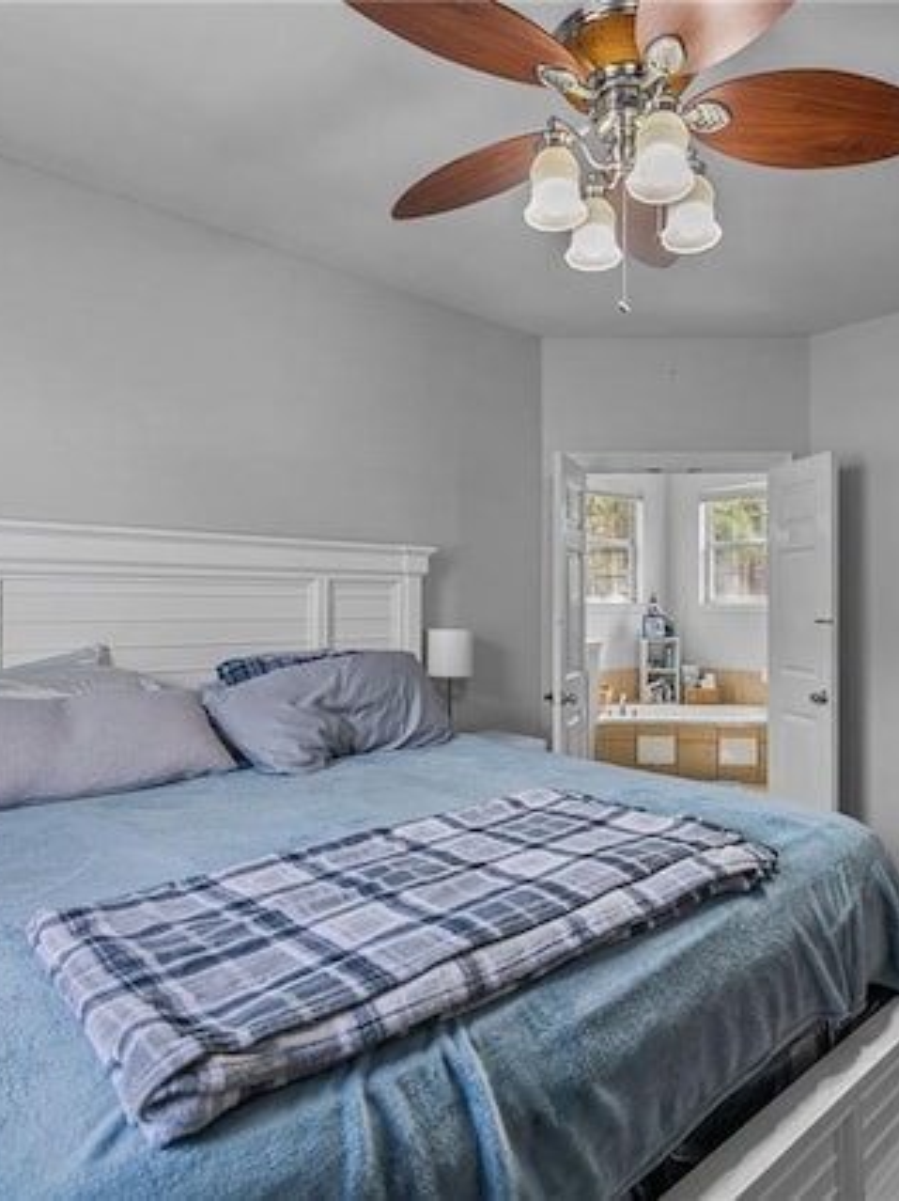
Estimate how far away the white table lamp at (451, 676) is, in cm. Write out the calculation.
Edge pixels: (448, 627), (448, 722)
True size ≈ 38.4 cm
Size in the image = 722 − 627 = 95 px
Focal length ≈ 840 px
Distance from the camera = focal length × true size / size in the image = 840 × 38.4 / 95 = 339.5 cm
